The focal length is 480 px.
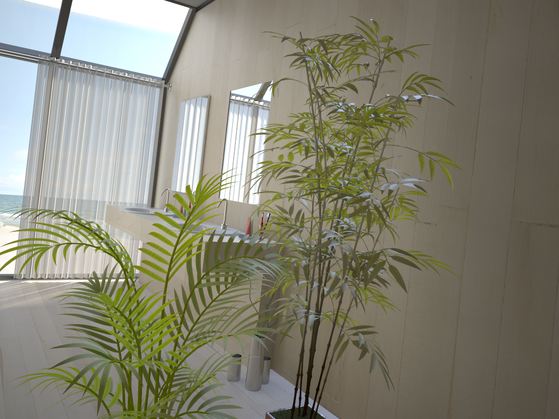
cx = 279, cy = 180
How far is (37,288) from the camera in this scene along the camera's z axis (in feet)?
14.1

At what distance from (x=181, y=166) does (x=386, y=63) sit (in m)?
2.63

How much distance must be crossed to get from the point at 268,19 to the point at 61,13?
6.83 ft

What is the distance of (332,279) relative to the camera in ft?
8.43

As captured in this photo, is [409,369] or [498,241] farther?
[409,369]

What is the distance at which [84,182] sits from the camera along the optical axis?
15.5 feet

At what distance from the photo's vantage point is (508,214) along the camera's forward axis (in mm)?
1770

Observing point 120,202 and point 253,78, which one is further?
point 120,202

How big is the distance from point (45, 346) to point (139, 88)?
2822mm

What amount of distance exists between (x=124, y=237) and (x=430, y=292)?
3666 millimetres

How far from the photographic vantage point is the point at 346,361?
242 cm

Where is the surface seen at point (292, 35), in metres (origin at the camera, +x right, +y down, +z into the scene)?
(0.08, -0.95, 3.15)

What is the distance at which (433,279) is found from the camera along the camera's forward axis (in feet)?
6.64

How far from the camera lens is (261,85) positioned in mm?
3451

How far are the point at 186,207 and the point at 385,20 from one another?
5.39 feet

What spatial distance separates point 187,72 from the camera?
4.72 metres

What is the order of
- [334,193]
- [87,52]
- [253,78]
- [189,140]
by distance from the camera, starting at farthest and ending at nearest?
[87,52] > [189,140] > [253,78] > [334,193]

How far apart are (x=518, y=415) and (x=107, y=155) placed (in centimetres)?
417

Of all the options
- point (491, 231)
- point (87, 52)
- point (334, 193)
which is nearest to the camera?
point (334, 193)

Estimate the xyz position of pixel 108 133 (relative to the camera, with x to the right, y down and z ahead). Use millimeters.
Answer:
(-1703, -465, 4824)

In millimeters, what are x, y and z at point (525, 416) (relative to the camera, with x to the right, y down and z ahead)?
(839, 804, 1645)

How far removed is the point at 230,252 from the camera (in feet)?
9.16

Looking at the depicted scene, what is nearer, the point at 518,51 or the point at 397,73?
the point at 518,51
